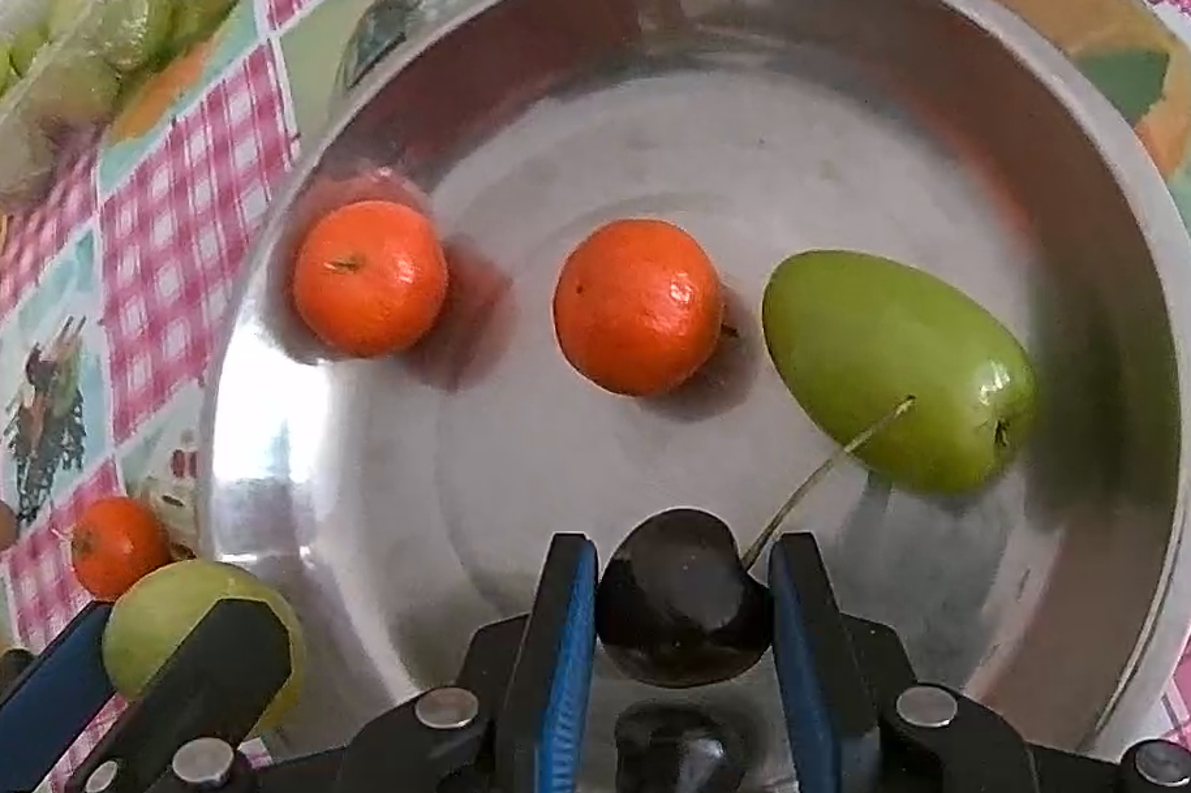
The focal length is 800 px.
Which half of a non-mirrored copy of this photo contains the green fruit at x=861, y=331, right or left?
Options: right | left
right
If this photo were flipped left-to-right, on which side would the green fruit at x=861, y=331 appear, right or left?
Options: right | left
left
